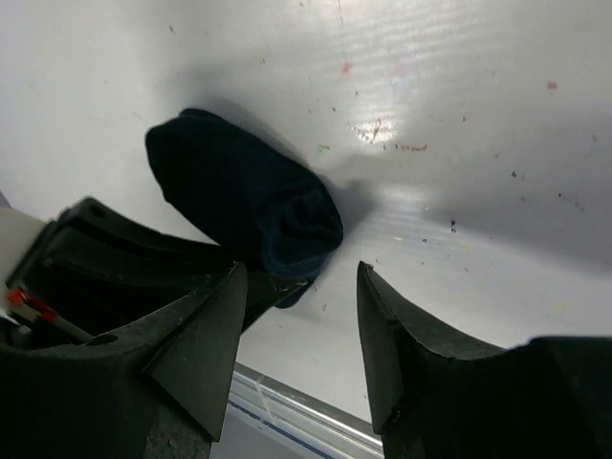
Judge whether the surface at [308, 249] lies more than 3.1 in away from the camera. Yep
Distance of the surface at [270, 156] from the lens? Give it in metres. Roughly 0.19 m
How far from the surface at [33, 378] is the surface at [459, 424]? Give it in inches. Roughly 2 in
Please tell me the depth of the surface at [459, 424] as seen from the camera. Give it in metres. Roughly 0.05 m
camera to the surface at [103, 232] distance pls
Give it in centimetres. Roughly 18 cm
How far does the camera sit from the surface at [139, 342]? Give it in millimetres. Roughly 74 mm
